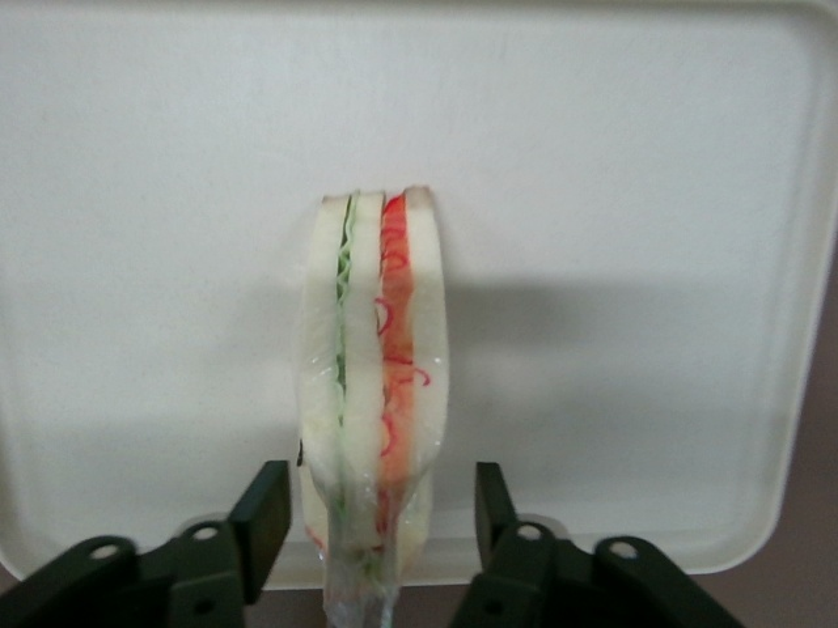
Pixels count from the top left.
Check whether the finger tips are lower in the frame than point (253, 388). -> yes
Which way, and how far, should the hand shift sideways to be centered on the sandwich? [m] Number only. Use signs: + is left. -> +0.003
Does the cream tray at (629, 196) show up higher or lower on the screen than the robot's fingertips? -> higher
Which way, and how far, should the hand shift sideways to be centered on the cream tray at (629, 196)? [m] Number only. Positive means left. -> -0.102
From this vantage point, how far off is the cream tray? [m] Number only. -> 0.220
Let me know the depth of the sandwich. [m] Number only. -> 0.156
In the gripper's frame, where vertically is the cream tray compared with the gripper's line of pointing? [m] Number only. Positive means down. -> -0.096
